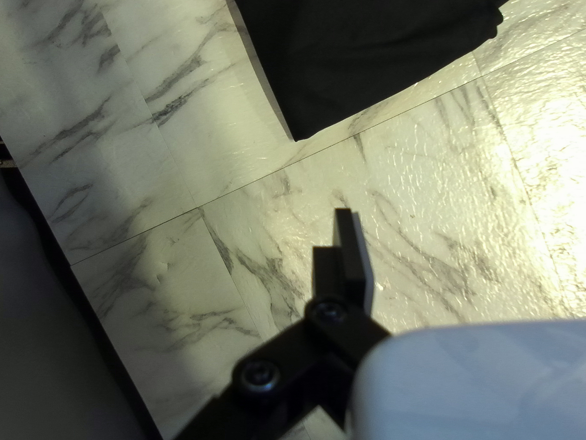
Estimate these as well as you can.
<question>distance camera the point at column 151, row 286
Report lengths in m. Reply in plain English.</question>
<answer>The distance between the lens and the point at column 151, row 286 is 0.475 meters.</answer>
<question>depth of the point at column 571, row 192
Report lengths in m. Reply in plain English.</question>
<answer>The point at column 571, row 192 sits 0.431 meters from the camera.</answer>
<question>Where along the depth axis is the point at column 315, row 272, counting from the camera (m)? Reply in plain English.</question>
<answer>The z-distance from the camera to the point at column 315, row 272 is 0.127 meters.</answer>
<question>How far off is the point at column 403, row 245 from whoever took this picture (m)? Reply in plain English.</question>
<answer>From the viewpoint of this photo, the point at column 403, row 245 is 0.451 meters away.</answer>
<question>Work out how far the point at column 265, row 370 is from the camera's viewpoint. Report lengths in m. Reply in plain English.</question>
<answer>From where the picture was taken, the point at column 265, row 370 is about 0.095 meters away.</answer>
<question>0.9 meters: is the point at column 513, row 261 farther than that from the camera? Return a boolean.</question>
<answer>False</answer>
